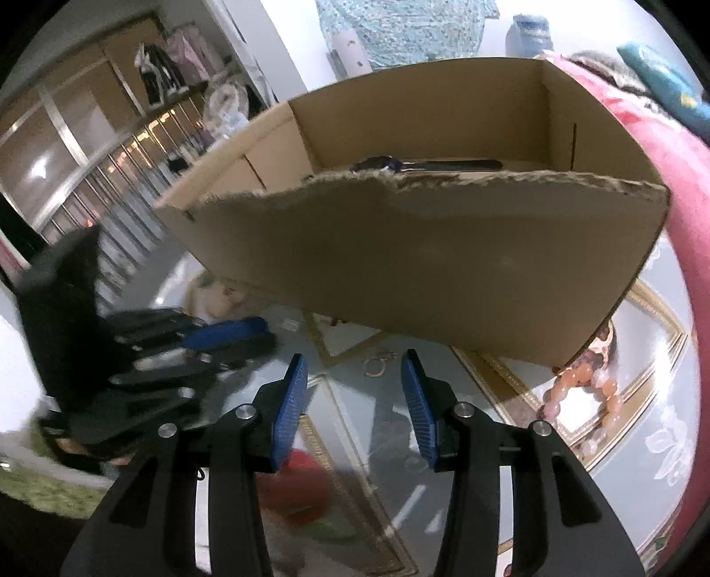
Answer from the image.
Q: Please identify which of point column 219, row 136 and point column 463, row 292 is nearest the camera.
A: point column 463, row 292
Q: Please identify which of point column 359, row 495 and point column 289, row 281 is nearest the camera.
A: point column 359, row 495
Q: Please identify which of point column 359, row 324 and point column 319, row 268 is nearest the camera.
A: point column 319, row 268
